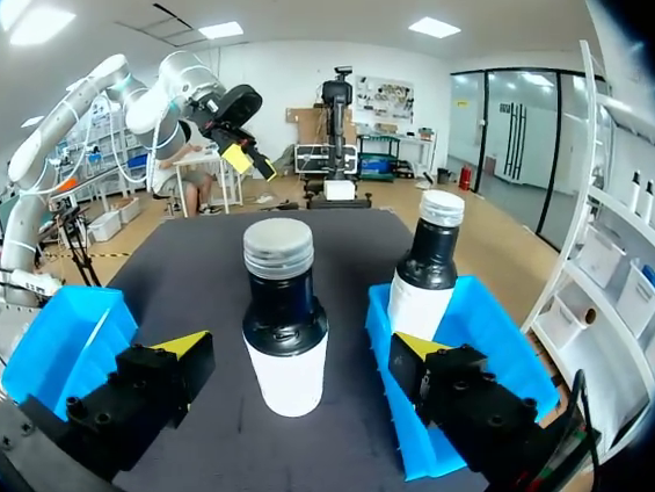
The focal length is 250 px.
How wide must the gripper open to fit around the bottle at <285, 324>? No need to be exact. Write numbers in words.
Six centimetres.
